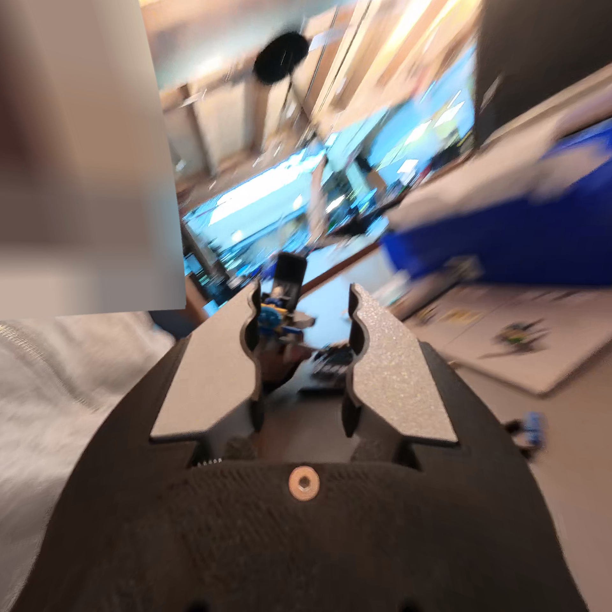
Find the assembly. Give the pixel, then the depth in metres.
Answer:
(273, 317), 0.197 metres

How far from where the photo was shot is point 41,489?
156 mm

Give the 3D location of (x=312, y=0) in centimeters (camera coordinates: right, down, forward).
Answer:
(5.7, -256.0, 215.4)

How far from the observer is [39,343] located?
0.726ft

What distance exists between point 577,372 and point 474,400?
170mm

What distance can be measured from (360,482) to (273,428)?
27.5cm

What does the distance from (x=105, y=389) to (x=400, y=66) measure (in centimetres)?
635.0

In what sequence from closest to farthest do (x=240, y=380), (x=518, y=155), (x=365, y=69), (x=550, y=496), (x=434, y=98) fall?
1. (x=240, y=380)
2. (x=550, y=496)
3. (x=518, y=155)
4. (x=365, y=69)
5. (x=434, y=98)

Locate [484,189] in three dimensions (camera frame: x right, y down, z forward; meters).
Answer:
(0.171, -0.112, 0.247)

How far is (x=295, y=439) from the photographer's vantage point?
0.259 metres

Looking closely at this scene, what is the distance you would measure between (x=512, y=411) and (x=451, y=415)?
151 millimetres

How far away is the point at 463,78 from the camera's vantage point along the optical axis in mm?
4578

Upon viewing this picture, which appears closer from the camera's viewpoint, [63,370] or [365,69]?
[63,370]

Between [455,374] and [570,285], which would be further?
[570,285]

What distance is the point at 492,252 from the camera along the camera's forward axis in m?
0.282

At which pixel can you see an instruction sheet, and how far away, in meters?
(496, 338), 0.234 meters

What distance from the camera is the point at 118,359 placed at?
281mm

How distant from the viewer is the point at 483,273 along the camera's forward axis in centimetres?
31.2

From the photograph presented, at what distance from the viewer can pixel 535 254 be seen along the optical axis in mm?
245
